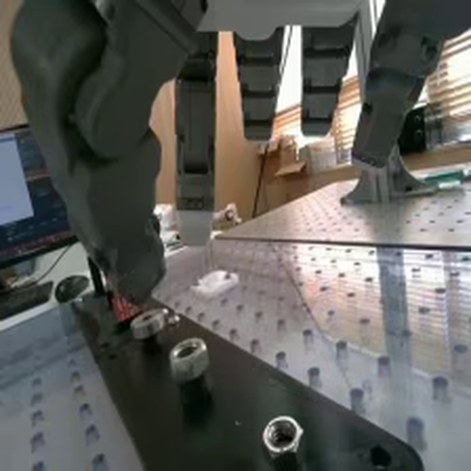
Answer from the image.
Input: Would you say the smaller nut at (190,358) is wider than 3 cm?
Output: No
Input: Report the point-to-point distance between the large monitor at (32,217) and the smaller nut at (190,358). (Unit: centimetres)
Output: 98.9
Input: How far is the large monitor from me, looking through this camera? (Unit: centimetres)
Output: 90.1
